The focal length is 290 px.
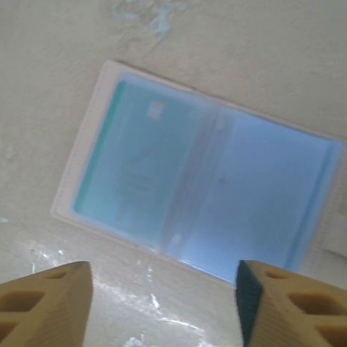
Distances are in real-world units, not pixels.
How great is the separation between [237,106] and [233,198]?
5.7cm

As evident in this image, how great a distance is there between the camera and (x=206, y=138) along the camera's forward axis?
17.3 centimetres

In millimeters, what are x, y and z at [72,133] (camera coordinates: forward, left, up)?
(184, 66, 26)

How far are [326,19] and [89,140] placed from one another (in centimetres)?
16.5

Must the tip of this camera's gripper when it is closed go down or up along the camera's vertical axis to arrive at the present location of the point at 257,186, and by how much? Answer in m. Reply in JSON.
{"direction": "up", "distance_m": 0.025}

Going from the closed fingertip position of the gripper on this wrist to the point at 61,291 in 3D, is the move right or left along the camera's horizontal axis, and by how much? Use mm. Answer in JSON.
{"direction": "left", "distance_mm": 25}

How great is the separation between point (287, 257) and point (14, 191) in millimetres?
177

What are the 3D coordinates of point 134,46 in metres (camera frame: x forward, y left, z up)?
(0.183, 0.026, 0.083)

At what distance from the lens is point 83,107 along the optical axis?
7.26 inches

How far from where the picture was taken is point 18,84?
18.8 cm

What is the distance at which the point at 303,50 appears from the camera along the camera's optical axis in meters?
0.17

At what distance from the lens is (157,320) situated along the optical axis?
175 millimetres

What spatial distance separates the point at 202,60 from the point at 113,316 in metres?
0.17

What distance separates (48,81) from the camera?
0.19 metres

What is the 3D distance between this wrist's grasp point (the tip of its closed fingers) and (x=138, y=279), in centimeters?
9.1

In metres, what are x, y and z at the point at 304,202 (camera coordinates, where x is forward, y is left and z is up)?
(0.167, -0.076, -0.017)

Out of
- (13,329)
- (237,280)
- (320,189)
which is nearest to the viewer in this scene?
(13,329)

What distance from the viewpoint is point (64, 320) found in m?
0.07

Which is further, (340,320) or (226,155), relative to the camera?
(226,155)

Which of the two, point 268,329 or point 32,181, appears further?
point 32,181

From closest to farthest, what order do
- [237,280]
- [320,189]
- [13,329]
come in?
[13,329], [237,280], [320,189]

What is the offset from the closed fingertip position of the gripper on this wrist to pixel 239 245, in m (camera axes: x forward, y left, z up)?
(0.075, -0.041, -0.009)

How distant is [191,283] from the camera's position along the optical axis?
174 millimetres

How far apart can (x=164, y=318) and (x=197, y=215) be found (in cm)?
6.7

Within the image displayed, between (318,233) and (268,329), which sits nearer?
(268,329)

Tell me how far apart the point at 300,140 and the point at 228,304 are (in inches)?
4.24

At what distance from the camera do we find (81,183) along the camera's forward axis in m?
0.18
